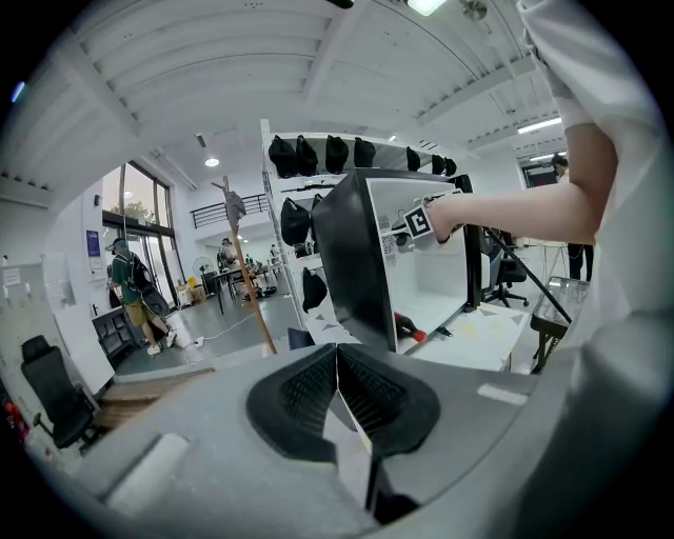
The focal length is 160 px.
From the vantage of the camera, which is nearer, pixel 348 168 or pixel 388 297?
pixel 388 297

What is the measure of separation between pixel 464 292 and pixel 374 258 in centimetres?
45.1

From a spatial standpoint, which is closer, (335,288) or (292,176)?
(335,288)

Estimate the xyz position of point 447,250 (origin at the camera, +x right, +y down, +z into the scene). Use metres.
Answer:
(0.414, -0.054, 0.515)

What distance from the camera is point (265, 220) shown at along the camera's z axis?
201.12 inches

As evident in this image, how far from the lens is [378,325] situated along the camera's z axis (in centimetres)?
35.4

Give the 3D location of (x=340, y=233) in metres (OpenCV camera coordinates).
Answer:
(0.014, -0.081, 0.403)

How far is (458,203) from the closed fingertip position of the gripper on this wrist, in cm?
27.5

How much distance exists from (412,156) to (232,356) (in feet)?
8.923

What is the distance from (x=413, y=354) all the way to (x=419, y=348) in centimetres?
2.9

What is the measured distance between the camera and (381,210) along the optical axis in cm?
55.2

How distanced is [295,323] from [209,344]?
1.250 meters

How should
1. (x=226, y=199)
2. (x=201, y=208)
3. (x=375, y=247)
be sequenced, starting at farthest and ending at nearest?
(x=201, y=208)
(x=226, y=199)
(x=375, y=247)

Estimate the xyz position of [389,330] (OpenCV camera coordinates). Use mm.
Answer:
(122, 148, 332)

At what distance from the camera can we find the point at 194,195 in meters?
4.591

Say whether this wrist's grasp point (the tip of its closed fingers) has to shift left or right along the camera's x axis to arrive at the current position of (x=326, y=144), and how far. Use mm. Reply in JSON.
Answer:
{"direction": "left", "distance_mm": 61}

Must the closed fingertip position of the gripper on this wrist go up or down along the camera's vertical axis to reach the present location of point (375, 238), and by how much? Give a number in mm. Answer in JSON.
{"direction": "up", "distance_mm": 105}

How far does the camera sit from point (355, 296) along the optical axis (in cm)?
42.9

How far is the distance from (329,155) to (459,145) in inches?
158.22

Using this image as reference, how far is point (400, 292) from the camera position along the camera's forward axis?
2.039 feet

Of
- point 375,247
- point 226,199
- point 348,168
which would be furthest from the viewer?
point 348,168

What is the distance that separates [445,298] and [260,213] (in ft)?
18.915

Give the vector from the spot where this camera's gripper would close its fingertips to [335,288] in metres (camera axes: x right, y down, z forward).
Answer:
(-0.007, 0.034, 0.452)

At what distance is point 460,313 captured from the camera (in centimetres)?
49.6

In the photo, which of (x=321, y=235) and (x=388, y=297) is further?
(x=321, y=235)

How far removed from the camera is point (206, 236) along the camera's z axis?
4.922 m

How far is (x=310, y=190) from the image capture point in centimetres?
91.0
